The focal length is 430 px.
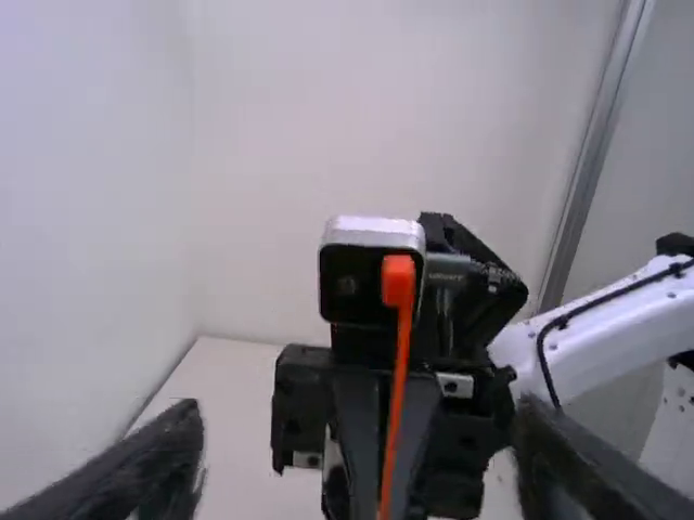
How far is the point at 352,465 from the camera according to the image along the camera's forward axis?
0.461 feet

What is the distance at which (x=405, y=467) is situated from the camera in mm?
141

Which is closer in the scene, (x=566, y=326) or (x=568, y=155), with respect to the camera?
(x=566, y=326)

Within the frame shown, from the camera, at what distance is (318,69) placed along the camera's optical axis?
803 millimetres

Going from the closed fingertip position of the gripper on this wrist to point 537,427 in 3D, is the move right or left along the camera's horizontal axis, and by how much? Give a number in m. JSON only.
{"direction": "right", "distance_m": 0.032}

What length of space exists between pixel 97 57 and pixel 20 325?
14.35 inches

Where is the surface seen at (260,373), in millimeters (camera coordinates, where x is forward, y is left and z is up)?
(917, 207, -237)

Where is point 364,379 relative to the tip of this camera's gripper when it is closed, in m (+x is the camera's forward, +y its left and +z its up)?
(0.081, -0.003, -0.014)

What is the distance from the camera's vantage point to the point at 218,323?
1017 mm

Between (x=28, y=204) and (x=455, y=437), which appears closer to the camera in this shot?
(x=455, y=437)

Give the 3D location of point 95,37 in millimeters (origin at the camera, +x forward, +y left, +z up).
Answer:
(567, 353, 307)

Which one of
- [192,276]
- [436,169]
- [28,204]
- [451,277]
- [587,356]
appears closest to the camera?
[451,277]

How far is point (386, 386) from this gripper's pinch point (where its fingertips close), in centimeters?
8.5

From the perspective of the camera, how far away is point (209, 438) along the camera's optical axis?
0.085 metres

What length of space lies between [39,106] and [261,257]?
51.6 centimetres

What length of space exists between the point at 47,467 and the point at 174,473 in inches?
25.55

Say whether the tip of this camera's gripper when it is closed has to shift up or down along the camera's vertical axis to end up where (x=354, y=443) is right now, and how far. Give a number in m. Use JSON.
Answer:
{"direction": "down", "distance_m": 0.029}

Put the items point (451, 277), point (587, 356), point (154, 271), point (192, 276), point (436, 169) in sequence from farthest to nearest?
point (192, 276) > point (436, 169) > point (154, 271) > point (587, 356) > point (451, 277)

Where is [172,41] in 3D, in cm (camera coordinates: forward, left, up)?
(76.8, 33.6, 40.8)

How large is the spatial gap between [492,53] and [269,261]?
2.010ft

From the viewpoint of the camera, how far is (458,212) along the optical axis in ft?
2.890

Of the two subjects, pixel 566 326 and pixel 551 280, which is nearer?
pixel 566 326

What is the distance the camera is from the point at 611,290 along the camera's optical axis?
32.9 centimetres

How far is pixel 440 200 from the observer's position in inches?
34.41

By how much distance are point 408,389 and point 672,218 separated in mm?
919

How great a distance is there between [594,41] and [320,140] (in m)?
0.531

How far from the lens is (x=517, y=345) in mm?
312
